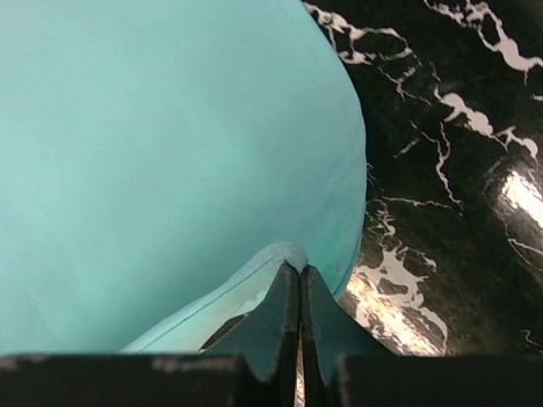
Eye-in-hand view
Give the 3D distance separating the point at [236, 2] and the point at [403, 285]. (in cm) Roughly is fine.
18
Give the 3D distance separating the point at [424, 160] and the point at [472, 309]. (in cm) Roughly is fine.
8
Give the 3D distance separating the point at [443, 203] and the point at [363, 168]. (in cm) Roughly is fine.
5
For this image, determine the depth of the point at [363, 168]. (in cm) Roughly is fine.
24
Which object lies further away from the lens, the point at [403, 285] or the point at [31, 226]?
point at [31, 226]
What's the z-distance of the point at [443, 203] from the camera in cm? Roughly is fine.
23
distance from camera to the point at [472, 309] in cm? Roughly is fine.
24
